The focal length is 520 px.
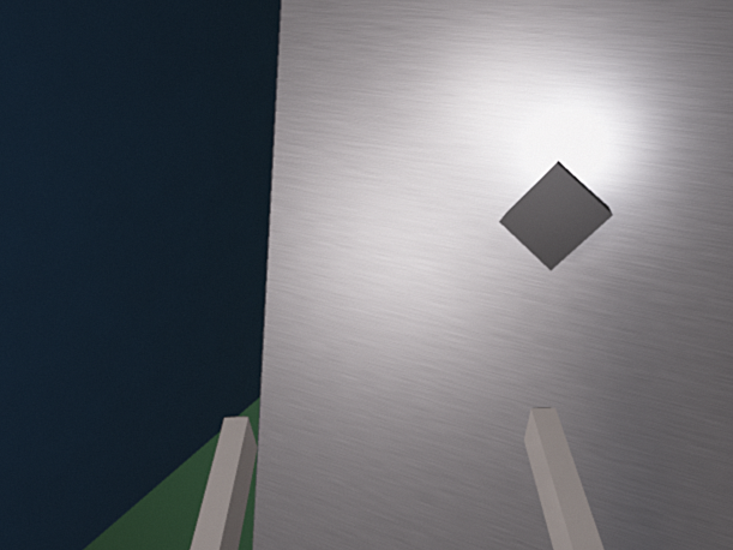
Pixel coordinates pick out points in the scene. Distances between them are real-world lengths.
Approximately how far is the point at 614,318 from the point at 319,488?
24.6 centimetres

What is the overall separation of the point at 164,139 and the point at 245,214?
242 mm

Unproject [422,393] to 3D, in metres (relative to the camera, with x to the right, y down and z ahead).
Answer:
(0.037, 0.078, 0.345)

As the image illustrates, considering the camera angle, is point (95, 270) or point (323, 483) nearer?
point (323, 483)

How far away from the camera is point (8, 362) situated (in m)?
0.56

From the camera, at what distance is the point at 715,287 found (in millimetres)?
269

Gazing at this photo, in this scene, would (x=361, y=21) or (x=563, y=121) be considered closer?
(x=563, y=121)

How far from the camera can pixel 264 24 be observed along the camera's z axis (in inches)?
34.30

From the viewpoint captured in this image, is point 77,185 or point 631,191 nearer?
point 631,191

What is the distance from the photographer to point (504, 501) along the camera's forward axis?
0.34m

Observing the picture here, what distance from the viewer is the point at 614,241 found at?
0.28 meters

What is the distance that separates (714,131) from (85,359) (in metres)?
0.69

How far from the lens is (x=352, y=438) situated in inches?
14.76

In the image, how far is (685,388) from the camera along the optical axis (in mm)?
286

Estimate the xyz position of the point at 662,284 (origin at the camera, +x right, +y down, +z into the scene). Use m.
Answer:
(0.158, 0.005, 0.277)

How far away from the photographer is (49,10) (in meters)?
0.53

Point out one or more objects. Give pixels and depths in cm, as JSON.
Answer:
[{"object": "block", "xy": [556, 215], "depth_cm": 25.9}]

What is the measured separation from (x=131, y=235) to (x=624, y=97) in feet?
2.02
